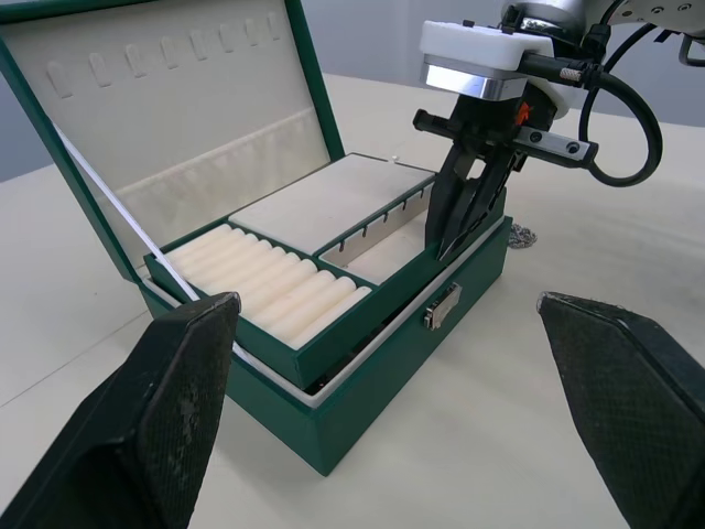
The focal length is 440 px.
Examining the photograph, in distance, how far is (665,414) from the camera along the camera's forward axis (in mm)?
62

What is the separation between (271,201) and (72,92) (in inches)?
5.53

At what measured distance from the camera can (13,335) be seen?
1.099 feet

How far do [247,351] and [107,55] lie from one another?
20.3 cm

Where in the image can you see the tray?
(359, 331)

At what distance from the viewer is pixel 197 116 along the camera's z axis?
0.313 meters

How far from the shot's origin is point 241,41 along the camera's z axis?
12.96 inches

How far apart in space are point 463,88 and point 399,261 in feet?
0.374

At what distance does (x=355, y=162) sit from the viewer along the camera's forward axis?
37.7 centimetres

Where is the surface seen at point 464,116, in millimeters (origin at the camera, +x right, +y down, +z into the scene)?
(62, -82, 242)

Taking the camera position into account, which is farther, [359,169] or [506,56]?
[359,169]

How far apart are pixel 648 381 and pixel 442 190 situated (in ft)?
0.666

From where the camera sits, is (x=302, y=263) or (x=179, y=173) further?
(x=179, y=173)

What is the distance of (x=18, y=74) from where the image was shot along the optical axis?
0.228 meters

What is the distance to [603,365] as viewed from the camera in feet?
0.252

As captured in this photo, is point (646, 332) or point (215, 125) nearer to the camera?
point (646, 332)

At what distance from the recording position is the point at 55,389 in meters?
0.291

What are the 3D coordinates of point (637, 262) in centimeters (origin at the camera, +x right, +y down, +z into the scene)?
(23.9, 0.0, 36.0)
